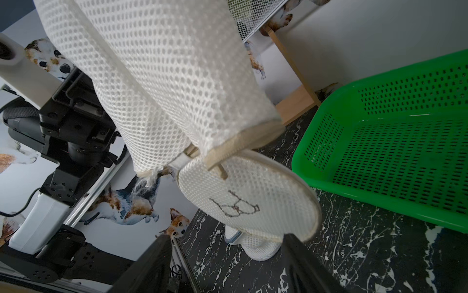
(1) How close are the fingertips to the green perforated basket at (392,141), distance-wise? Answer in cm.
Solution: 43.1 cm.
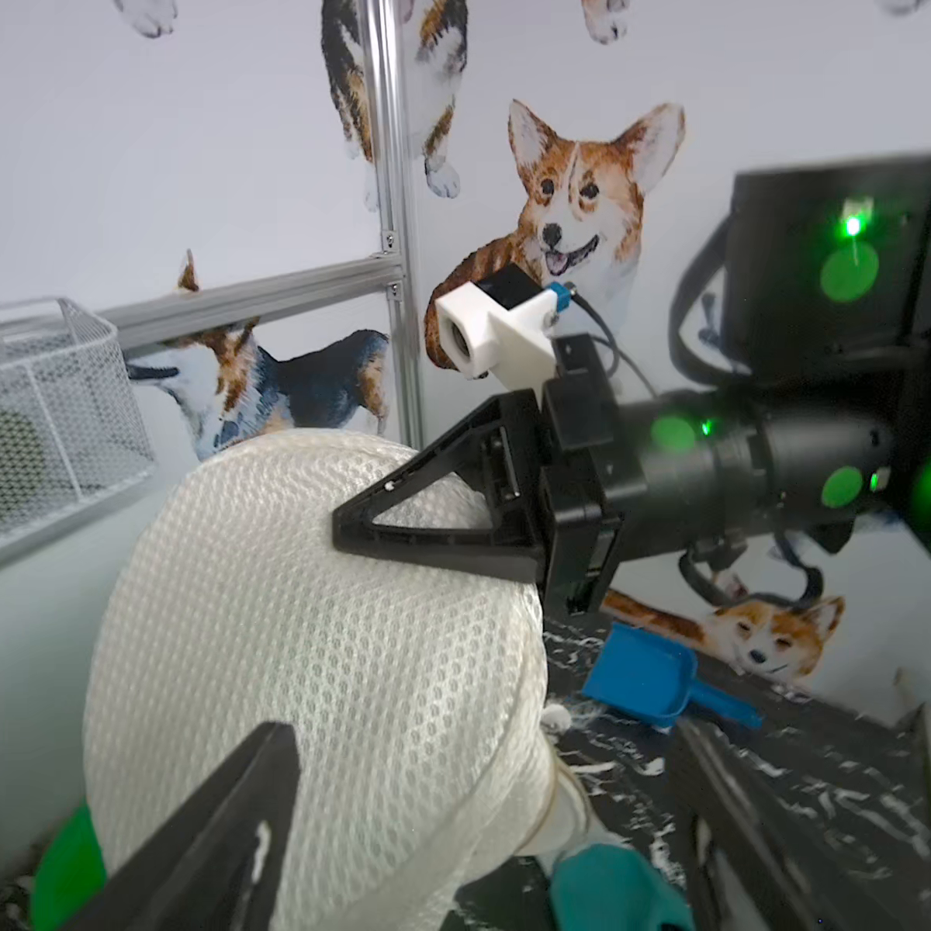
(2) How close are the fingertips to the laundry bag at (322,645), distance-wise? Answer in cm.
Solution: 9.6 cm.
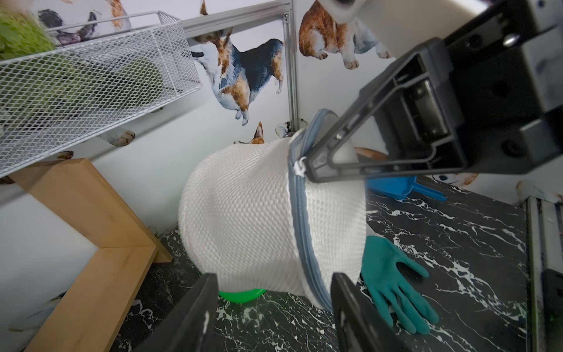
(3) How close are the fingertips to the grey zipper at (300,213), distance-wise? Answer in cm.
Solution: 4.1 cm.
